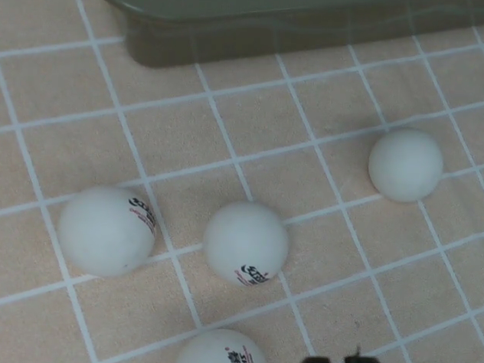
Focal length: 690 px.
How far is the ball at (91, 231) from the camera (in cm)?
28.2
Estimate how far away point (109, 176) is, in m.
0.337
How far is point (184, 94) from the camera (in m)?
0.368
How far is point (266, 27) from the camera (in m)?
0.340
